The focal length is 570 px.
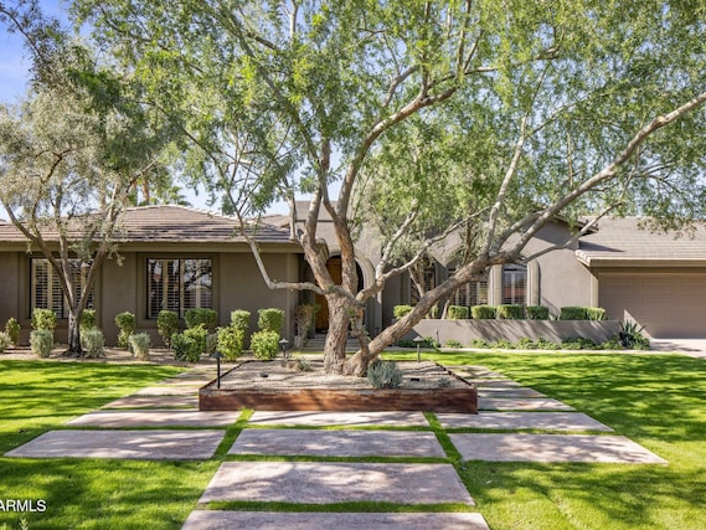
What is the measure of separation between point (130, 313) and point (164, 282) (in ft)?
4.26

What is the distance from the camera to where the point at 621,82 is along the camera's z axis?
8761 millimetres

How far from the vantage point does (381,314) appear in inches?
776

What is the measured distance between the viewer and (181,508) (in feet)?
15.4

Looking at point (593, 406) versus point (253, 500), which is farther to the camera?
point (593, 406)

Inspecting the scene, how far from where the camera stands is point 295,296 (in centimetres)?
1855

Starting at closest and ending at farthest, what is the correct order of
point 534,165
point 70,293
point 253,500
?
1. point 253,500
2. point 534,165
3. point 70,293

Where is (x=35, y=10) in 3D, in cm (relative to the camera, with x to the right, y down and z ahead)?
(-483, -387, 867)

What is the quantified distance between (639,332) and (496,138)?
12.1 m

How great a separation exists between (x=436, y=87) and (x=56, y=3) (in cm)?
590

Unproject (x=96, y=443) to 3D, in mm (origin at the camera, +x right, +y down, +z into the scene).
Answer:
(-2934, 2041, 6515)

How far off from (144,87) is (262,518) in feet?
21.6

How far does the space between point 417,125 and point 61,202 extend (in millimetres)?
9222

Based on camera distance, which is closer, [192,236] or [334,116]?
[334,116]

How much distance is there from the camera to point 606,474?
18.6 feet

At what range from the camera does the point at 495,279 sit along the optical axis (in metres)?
20.1

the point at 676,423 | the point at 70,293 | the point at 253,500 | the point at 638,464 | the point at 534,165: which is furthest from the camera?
the point at 70,293

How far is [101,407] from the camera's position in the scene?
849 centimetres

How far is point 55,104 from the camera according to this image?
1263 centimetres

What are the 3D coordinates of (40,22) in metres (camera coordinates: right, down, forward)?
(-4.80, -3.72, 8.76)

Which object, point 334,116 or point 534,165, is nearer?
point 334,116

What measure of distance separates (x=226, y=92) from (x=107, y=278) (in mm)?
10331

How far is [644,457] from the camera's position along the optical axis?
627 cm
